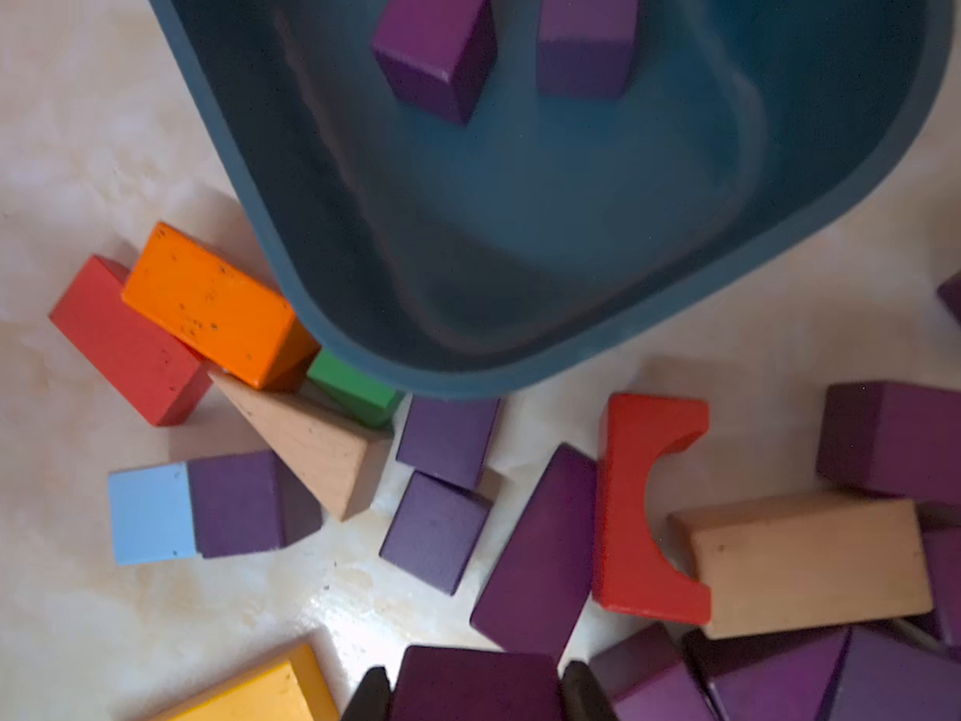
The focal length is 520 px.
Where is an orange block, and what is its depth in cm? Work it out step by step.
Pixel: (215, 304)
Opposite edges: (196, 351), (247, 274)
Size in pixels = √((247 − 196)² + (351 − 274)²) = 92 px
True size ≈ 2.9 cm
Depth = focal length × true size / size in pixels = 520 × 2.9 / 92 = 16.4 cm
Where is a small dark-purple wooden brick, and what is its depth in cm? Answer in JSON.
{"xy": [475, 715], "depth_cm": 8.1}
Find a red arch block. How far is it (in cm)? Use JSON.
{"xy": [625, 508], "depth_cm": 14.6}
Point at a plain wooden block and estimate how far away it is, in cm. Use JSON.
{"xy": [808, 567], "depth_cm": 14.5}
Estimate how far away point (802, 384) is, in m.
0.173
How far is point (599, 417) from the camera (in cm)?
17.8
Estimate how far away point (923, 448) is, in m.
0.142
